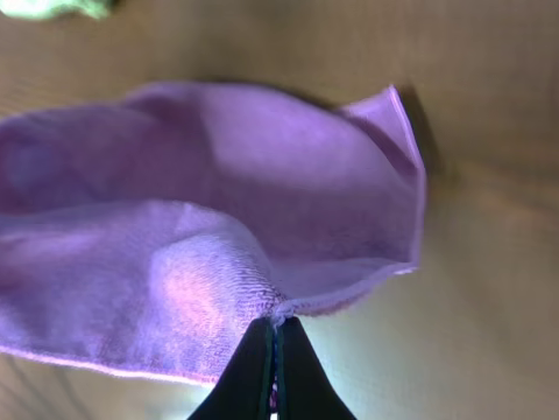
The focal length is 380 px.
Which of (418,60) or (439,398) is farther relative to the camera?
(418,60)

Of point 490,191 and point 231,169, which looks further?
point 231,169

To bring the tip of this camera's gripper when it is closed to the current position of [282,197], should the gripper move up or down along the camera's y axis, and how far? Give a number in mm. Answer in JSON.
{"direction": "up", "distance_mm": 44}

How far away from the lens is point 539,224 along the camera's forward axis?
24.3cm

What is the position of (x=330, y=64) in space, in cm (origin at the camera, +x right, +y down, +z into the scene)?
(4.1, -11.7, 30.4)

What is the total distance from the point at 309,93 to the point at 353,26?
0.210 feet

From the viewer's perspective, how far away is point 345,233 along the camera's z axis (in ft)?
0.903

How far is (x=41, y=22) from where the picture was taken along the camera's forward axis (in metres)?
0.422

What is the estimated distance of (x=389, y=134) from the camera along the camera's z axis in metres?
0.279

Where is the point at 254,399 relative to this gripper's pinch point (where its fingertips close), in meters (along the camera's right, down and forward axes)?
(-0.002, -0.006, -0.038)

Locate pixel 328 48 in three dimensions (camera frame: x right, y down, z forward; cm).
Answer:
(4.0, -13.1, 30.6)

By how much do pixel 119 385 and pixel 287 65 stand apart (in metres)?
0.310

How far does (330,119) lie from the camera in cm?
29.4

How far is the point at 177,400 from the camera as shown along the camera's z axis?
30.6 cm

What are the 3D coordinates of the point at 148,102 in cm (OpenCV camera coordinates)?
(-11.8, -9.7, 33.7)

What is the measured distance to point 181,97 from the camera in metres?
0.333

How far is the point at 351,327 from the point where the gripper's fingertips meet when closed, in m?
0.191

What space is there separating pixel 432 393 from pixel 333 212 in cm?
13.7

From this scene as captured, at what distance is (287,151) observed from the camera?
29.9 centimetres

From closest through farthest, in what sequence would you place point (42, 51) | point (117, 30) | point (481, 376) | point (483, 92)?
point (481, 376)
point (483, 92)
point (117, 30)
point (42, 51)

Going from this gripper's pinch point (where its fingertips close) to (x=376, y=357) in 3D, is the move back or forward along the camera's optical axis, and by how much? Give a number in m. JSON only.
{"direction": "forward", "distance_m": 0.168}

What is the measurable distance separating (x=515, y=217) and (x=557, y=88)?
90 mm

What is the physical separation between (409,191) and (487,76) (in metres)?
0.097

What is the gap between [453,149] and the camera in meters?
0.266

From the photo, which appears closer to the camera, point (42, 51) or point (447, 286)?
point (447, 286)

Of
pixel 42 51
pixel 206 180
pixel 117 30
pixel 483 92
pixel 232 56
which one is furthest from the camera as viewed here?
pixel 42 51

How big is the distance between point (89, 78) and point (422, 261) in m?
0.365
